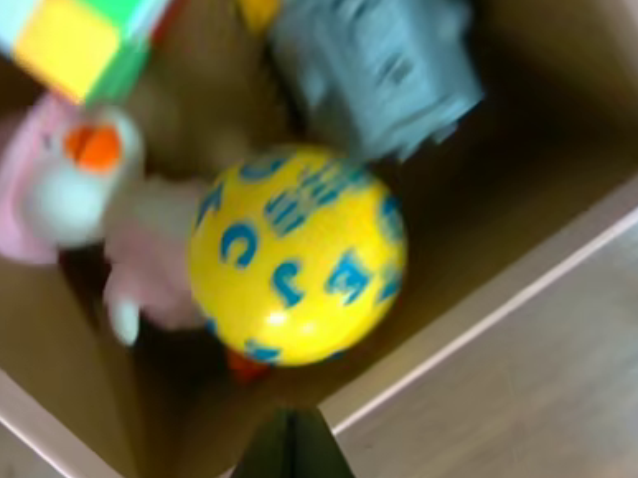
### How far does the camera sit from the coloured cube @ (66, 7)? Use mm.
~153 millimetres

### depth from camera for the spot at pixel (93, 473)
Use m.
~0.148 metres

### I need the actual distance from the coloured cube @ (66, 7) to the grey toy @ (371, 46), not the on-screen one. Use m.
~0.090 metres

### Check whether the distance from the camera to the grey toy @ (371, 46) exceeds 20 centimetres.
no

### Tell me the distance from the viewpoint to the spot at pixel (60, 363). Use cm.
~16.4 centimetres

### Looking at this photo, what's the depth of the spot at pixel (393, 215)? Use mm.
~151 millimetres

